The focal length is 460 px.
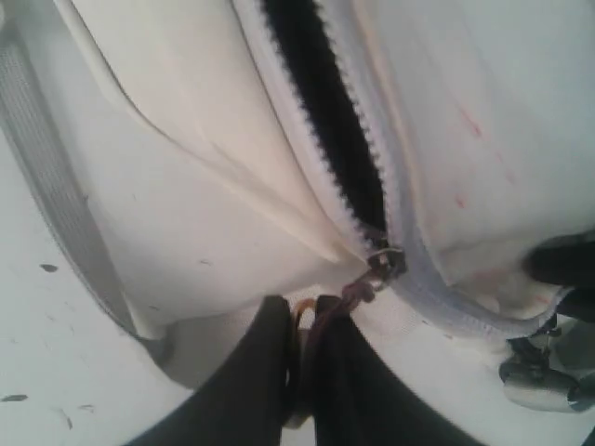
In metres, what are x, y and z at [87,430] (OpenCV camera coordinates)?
(-0.091, 0.099, 0.201)

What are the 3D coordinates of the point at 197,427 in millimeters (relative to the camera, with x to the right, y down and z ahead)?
(-13, 31, 63)

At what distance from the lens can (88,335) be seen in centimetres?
20.3

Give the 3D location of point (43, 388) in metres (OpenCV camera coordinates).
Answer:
(-0.107, 0.079, 0.194)

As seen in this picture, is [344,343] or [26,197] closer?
[344,343]

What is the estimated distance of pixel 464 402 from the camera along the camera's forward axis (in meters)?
0.300

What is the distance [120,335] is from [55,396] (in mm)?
34

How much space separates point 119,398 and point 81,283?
5.4cm

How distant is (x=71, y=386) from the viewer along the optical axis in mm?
199

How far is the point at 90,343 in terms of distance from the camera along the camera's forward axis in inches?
8.00

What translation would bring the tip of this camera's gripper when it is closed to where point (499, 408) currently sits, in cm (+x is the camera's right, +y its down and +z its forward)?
(13.6, 10.7, 19.2)

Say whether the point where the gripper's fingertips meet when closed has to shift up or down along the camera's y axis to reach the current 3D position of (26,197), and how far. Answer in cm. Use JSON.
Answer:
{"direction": "up", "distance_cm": 3.4}

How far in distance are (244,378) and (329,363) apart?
0.056ft

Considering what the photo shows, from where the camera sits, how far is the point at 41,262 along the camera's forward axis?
196 millimetres

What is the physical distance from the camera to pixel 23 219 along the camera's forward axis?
0.633ft

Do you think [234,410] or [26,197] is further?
[26,197]

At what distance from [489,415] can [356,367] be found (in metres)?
0.280

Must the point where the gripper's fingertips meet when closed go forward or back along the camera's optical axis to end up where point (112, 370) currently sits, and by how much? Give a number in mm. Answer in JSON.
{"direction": "forward", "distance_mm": 87}

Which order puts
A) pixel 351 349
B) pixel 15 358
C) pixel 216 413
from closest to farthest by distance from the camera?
1. pixel 216 413
2. pixel 351 349
3. pixel 15 358

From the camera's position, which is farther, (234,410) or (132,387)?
(132,387)

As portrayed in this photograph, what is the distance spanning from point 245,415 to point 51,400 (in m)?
0.169

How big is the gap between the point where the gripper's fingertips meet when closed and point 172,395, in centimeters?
12.9

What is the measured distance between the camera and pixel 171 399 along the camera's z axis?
217mm

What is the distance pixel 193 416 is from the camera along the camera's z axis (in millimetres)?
65

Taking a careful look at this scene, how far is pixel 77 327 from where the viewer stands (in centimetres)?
20.1

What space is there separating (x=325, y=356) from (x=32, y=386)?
0.162m

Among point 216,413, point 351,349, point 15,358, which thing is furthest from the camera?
point 15,358
